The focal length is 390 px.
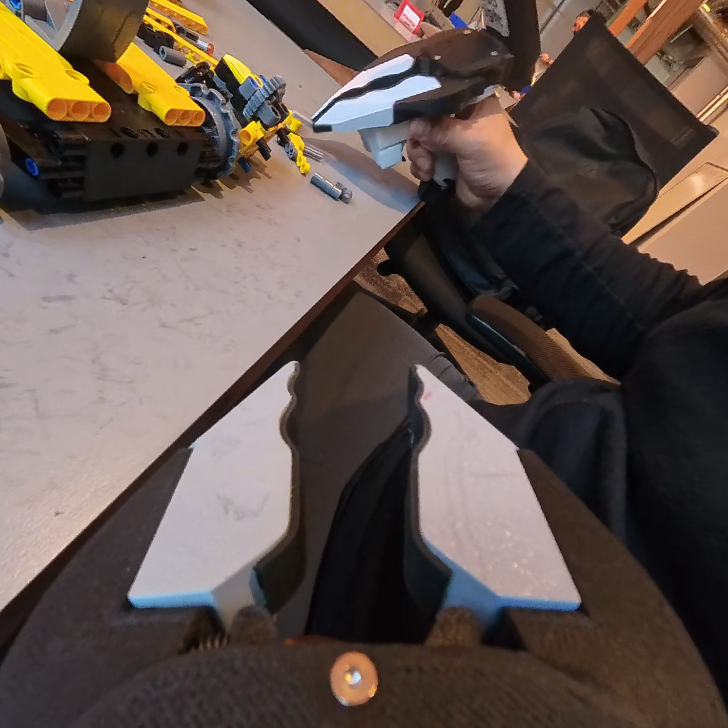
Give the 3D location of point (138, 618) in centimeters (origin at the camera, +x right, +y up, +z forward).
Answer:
(-3.5, -3.9, 5.5)

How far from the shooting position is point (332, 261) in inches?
9.88

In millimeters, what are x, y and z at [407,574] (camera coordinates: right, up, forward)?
(9, -43, 76)

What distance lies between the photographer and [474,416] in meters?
0.103

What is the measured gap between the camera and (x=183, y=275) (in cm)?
17.2

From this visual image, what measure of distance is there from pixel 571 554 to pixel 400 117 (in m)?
0.350

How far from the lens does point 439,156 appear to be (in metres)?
0.401

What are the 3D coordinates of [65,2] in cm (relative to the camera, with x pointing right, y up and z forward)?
(-11.1, 13.1, 15.9)

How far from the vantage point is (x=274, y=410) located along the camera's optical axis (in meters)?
0.105

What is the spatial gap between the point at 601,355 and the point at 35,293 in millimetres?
442

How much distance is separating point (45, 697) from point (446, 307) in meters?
0.993

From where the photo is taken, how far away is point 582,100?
113.4 centimetres

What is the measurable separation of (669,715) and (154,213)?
8.83 inches

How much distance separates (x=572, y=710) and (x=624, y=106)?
4.719 feet

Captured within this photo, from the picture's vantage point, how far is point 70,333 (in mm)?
126

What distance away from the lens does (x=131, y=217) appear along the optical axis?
0.176 meters

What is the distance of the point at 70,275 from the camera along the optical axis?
140 mm
